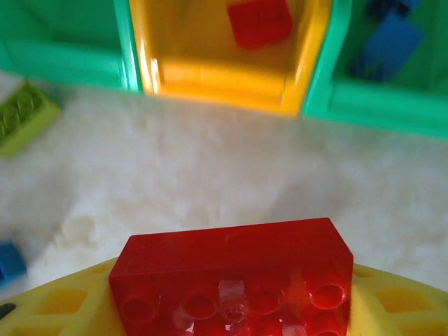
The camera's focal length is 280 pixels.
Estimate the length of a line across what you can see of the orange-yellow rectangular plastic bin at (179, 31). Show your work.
Actual span ≈ 12.0 cm
Edge pixels: (138, 58), (316, 58)
Span in the image = 316 - 138 = 178 px
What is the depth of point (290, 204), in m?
0.23
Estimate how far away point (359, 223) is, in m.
0.22
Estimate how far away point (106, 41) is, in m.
0.25
